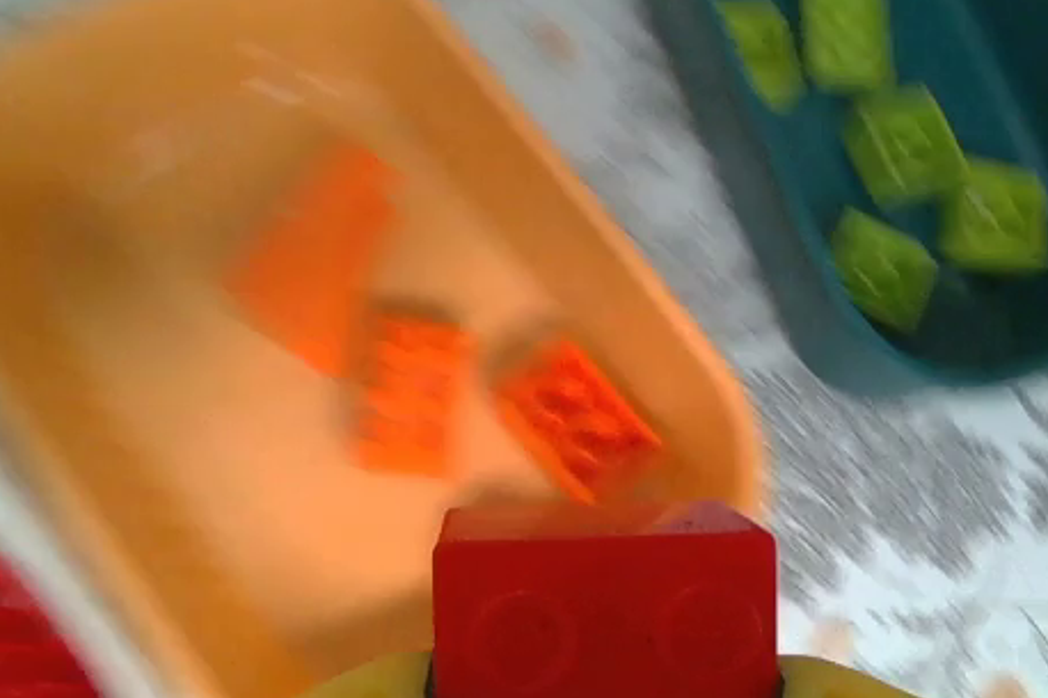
If a depth map placed the red lego @ x=607, y=680 at the distance where the orange brick @ x=561, y=406 really is, would the mapped distance for the red lego @ x=607, y=680 be too low or too high? Too high
Moving straight from the camera at a steady speed, which of the orange brick @ x=561, y=406 or the red lego @ x=607, y=680 would be reached sooner? The red lego
Is the dark teal tray @ x=1019, y=17 neither left of the centre nor in the exact middle of the photo? Yes
